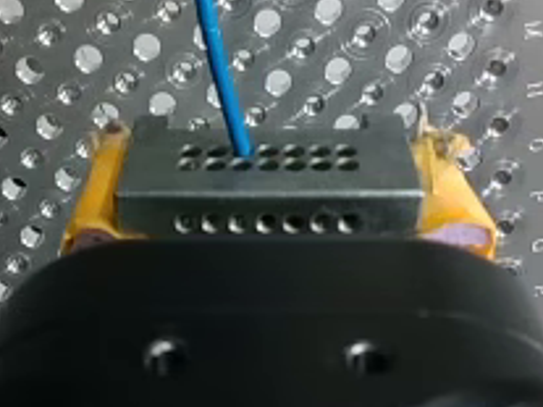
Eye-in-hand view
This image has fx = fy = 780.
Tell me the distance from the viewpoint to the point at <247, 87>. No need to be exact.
Around 27 centimeters.
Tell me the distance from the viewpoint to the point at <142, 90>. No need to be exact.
Around 27 centimeters.
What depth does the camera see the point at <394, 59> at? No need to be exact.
Around 26 centimeters.
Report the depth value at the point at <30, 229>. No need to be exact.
Around 29 centimeters.
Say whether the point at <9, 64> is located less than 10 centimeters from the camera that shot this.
No.
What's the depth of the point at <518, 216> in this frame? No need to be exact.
Around 29 centimeters.
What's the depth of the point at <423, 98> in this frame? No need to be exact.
Around 27 centimeters.
